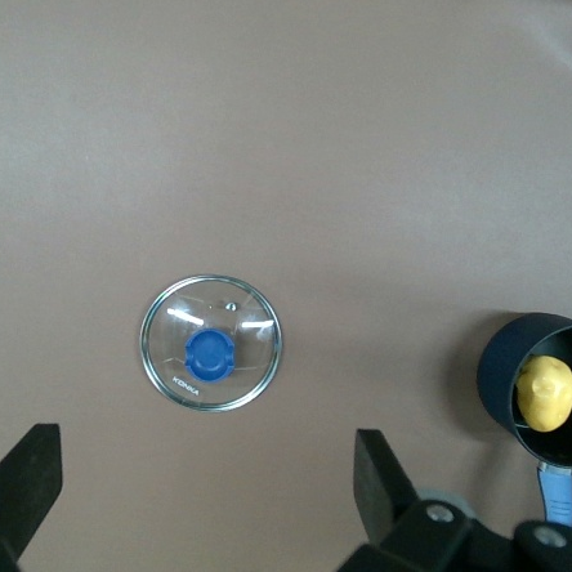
Prompt: Need depth of the blue knob from the camera. Measure in metres. Round it.
Response: Approximately 0.57 meters

Prompt: How far sideways must you move the gripper to be aligned with the blue knob in metres? Round it.
Response: 0.03 meters left

Prompt: Does the lid lie closer than 0.7 meters to the tips of the claw?
Response: Yes

